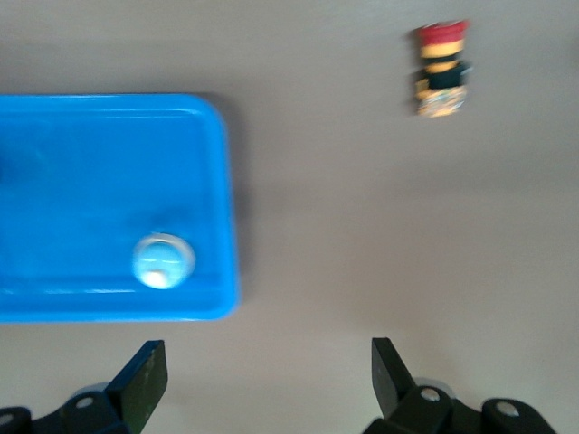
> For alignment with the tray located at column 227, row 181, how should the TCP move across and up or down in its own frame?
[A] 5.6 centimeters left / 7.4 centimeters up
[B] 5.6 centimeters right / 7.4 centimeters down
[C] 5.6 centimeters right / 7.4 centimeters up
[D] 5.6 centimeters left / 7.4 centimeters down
[A] 5.6 centimeters left / 7.4 centimeters up
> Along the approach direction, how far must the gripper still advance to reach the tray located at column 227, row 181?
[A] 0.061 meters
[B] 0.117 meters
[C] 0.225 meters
[C] 0.225 meters
